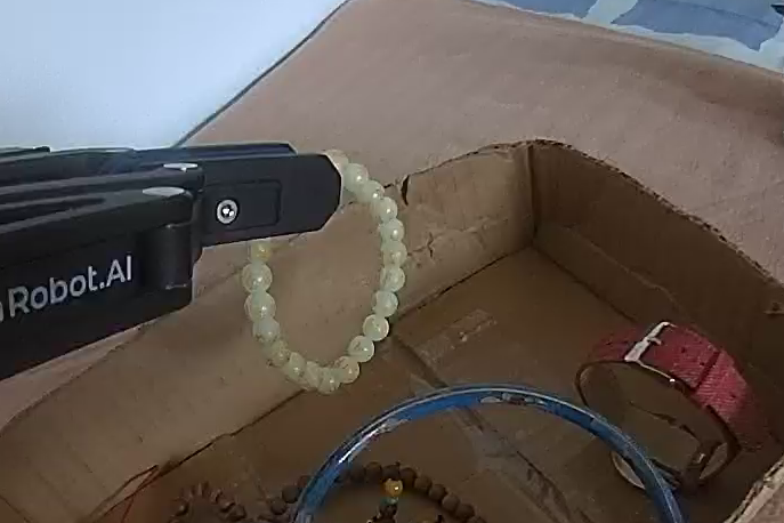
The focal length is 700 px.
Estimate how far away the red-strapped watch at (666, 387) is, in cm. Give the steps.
True size ≈ 5.4 cm
Endpoints: (610, 336), (737, 452)
Apparent size = √((737 − 610)² + (452 − 336)²) = 172 px
Distance from the camera = focal length × true size / apparent size = 700 × 5.4 / 172 = 22.0 cm
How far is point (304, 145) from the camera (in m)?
0.410
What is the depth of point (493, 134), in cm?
39.4
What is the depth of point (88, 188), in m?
0.098
